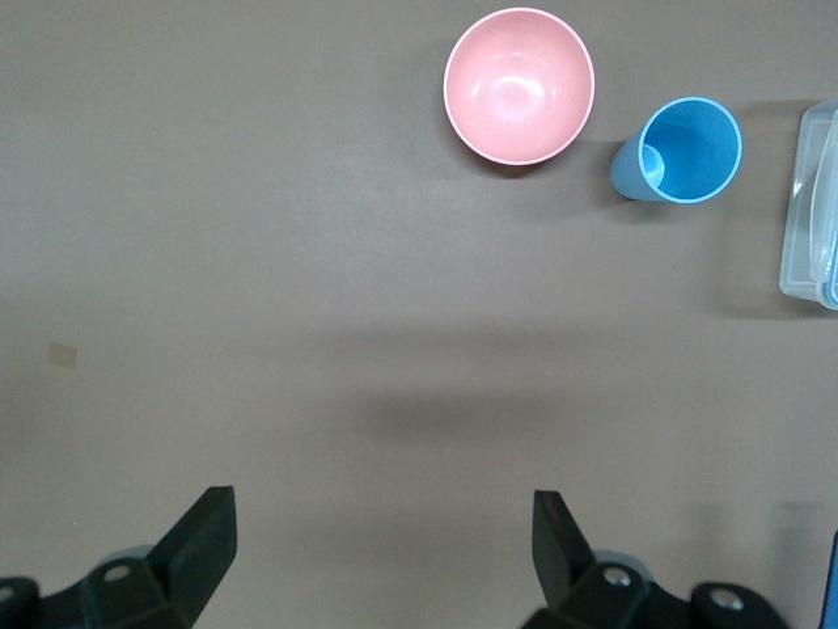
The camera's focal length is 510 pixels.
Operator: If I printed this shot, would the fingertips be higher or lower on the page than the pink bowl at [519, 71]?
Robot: lower
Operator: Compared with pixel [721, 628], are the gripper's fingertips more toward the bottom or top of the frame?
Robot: top
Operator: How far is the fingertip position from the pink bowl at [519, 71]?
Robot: ~17.6 inches
